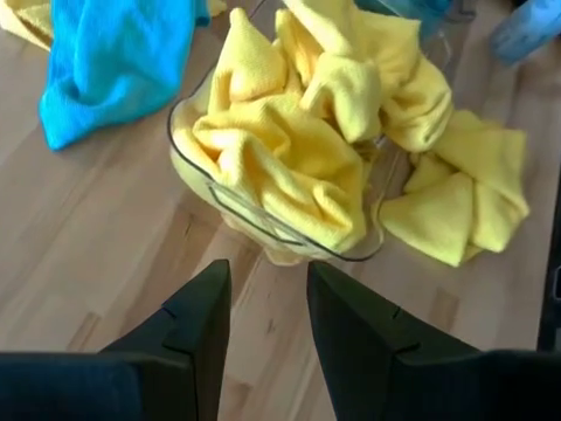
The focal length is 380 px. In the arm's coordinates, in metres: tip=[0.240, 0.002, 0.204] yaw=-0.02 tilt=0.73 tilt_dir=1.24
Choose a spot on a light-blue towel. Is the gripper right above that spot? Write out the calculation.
Light-blue towel: pixel (123, 39)
Spot straight below the gripper: (181, 324)
Gap right in the picture ~ -0.068 m
Gap up in the picture ~ 0.239 m
Picture right, in the arm's axes = (cos(yaw), sin(yaw)) = (cos(-0.02), sin(-0.02)) = (1.000, -0.020)
Picture up, in the arm's axes = (-sin(yaw), cos(yaw)) = (0.020, 1.000)
Move = gap right * picture right + gap up * picture up = -0.068 * (1.000, -0.020) + 0.239 * (0.020, 1.000) = (-0.063, 0.240) m
Goal = tip + move = (0.240, 0.002) + (-0.063, 0.240) = (0.177, 0.242) m
Distance to move = sqrt((-0.063)**2 + 0.240**2) = 0.248 m
Lined up (within 0.02 m)? 0.248 >= 0.02, so no
